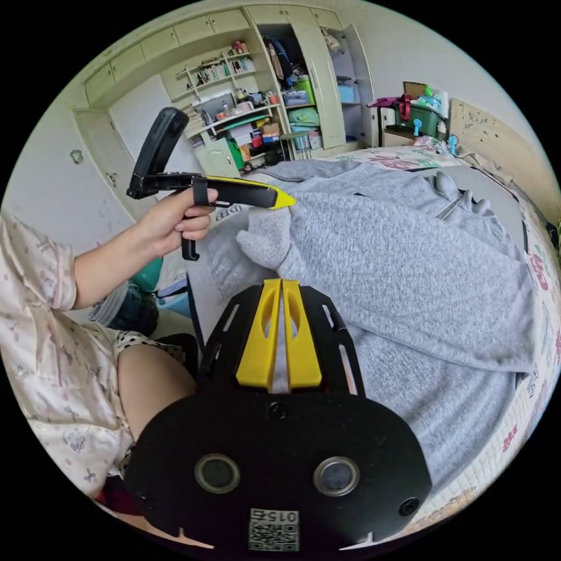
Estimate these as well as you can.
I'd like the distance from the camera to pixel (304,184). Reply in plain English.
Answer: Looking through the camera, pixel (304,184) is about 52.9 cm away.
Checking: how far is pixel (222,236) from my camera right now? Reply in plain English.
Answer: Pixel (222,236) appears at a camera distance of 43.5 cm.
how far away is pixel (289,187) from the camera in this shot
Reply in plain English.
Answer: Measured from the camera, pixel (289,187) is 56.4 cm away.
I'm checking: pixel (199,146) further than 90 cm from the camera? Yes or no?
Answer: yes
